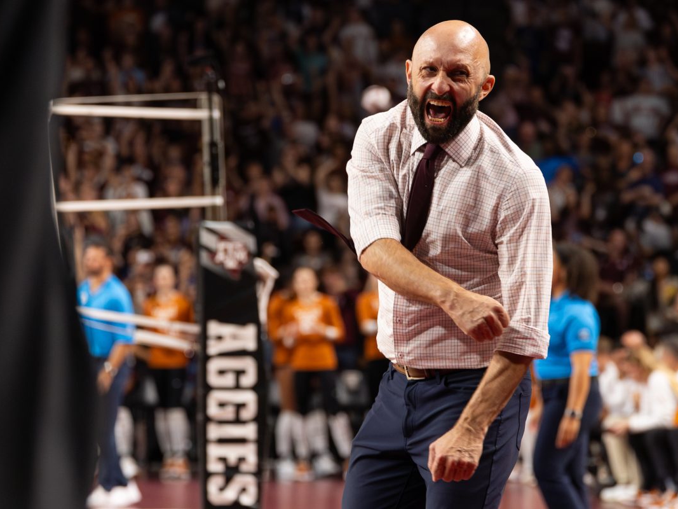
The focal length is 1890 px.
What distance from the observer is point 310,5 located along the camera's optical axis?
2793 cm

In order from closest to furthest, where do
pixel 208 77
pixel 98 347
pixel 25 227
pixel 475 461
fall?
pixel 25 227, pixel 475 461, pixel 208 77, pixel 98 347

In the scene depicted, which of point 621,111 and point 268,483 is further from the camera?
point 621,111

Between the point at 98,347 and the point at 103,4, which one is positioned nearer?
the point at 98,347

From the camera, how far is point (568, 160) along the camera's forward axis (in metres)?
23.2

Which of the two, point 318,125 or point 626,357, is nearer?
point 626,357

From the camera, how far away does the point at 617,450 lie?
52.1 feet

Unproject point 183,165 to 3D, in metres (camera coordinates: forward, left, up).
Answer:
(23.23, 1.92, 1.10)

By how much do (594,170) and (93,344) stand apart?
1086cm

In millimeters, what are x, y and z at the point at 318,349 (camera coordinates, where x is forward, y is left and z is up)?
(17529, 189, -882)

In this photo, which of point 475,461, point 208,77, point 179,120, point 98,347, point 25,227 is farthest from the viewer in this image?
point 179,120

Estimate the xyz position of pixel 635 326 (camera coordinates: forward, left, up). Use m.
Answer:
(19.25, -3.02, -0.73)

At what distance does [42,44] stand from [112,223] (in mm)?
19562

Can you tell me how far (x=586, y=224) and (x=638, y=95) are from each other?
3.87m

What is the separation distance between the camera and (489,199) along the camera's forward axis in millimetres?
4617

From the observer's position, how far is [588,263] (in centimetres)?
1028

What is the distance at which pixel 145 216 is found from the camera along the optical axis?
21.3 meters

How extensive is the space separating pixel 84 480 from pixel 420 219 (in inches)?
125

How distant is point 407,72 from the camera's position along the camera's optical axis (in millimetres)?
4920

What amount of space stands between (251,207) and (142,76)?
3.94 meters

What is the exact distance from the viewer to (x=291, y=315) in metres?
17.4

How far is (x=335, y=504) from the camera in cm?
1426

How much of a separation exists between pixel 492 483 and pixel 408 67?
109 cm
